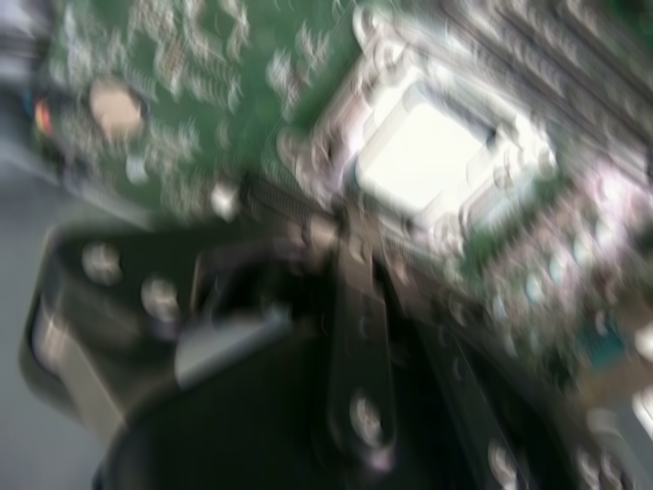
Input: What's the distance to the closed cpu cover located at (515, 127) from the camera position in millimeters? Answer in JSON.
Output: {"estimate_mm": 163}
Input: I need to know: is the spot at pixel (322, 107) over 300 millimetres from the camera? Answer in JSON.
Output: {"estimate": false}
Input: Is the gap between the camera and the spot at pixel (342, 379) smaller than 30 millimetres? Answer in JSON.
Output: {"estimate": false}
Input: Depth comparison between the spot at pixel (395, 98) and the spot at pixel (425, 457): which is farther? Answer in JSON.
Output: {"estimate": "spot at pixel (395, 98)"}
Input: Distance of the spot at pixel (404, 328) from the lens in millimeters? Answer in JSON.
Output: {"estimate_mm": 100}
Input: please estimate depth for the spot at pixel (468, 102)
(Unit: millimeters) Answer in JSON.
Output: {"estimate_mm": 154}
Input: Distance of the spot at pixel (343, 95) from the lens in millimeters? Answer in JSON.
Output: {"estimate_mm": 155}
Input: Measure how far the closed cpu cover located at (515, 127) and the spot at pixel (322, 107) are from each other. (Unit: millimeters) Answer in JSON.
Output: {"estimate_mm": 78}
